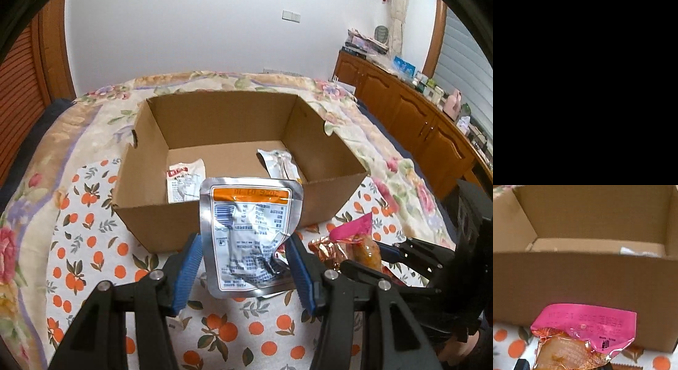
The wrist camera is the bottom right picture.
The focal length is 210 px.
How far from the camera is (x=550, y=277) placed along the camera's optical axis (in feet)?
0.614

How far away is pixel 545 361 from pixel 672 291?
115 millimetres

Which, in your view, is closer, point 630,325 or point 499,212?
point 630,325

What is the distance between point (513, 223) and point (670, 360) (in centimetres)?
35.1

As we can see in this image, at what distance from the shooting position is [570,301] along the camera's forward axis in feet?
0.663

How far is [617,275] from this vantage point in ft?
0.543

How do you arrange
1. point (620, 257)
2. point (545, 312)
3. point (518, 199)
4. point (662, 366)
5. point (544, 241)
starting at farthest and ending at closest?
point (544, 241), point (518, 199), point (662, 366), point (620, 257), point (545, 312)

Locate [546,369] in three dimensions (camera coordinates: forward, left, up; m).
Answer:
(0.091, 0.018, -0.042)

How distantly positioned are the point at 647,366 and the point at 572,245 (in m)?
0.274

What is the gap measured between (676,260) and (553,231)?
0.329 meters

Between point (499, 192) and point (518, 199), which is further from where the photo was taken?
point (499, 192)

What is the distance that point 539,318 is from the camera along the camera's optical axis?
122mm

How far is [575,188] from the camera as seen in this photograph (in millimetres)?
364

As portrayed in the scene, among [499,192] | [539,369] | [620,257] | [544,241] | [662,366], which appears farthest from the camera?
[499,192]

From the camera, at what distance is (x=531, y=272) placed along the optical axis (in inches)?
7.43

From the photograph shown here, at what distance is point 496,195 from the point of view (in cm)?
85.5

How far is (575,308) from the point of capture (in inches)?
4.64

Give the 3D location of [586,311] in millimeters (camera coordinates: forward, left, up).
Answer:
(115, -1, -18)

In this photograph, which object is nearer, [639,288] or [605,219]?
[639,288]

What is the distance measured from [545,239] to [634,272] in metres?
0.321

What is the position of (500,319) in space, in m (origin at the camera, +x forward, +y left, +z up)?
(0.272, 0.116, -0.056)

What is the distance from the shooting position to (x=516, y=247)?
0.394 metres

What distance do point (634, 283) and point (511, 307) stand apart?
150 millimetres
